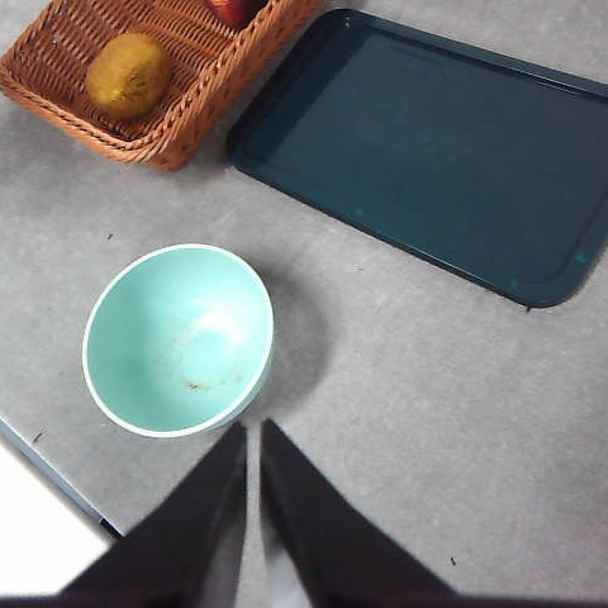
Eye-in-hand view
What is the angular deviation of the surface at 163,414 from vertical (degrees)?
31 degrees
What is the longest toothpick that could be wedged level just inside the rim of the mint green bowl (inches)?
4.4 inches
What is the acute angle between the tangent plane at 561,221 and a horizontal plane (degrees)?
0 degrees
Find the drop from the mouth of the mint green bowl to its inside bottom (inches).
2.1 inches
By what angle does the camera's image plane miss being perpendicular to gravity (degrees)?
25 degrees
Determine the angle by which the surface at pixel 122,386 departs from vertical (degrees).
22 degrees
